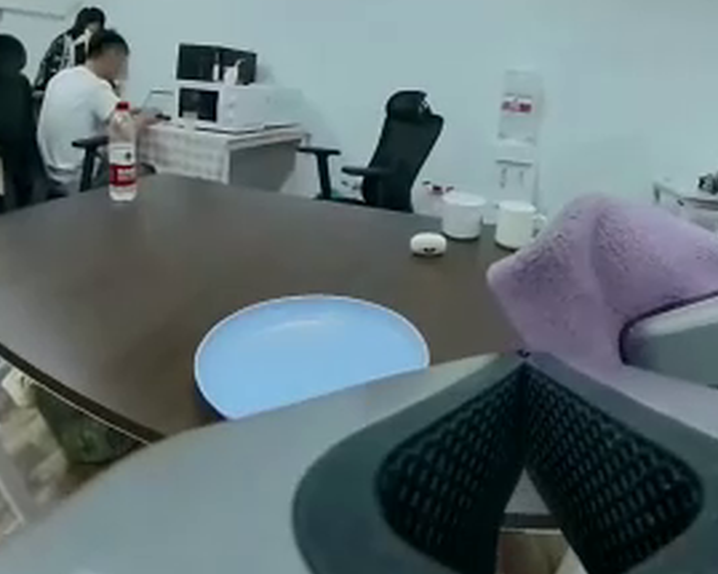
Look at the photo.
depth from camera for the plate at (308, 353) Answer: Looks like 54 cm.
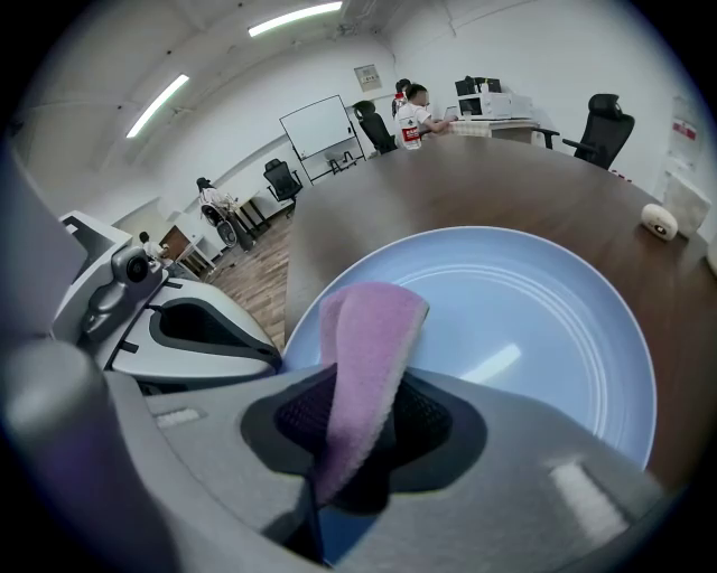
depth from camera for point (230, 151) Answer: Looks like 249 cm.
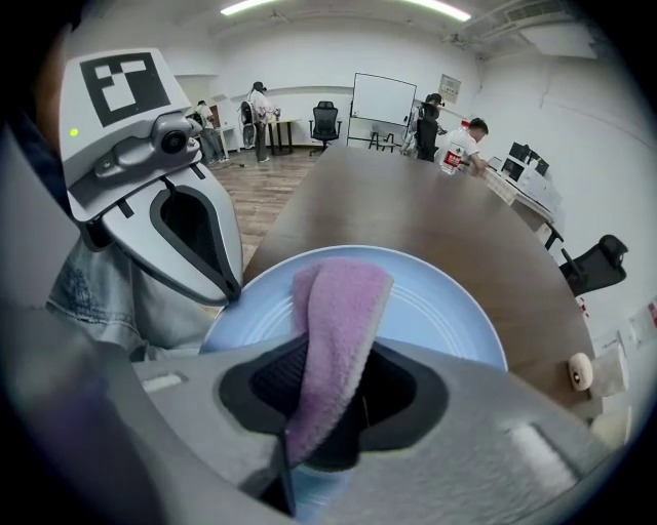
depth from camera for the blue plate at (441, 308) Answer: Looks like 13 cm.
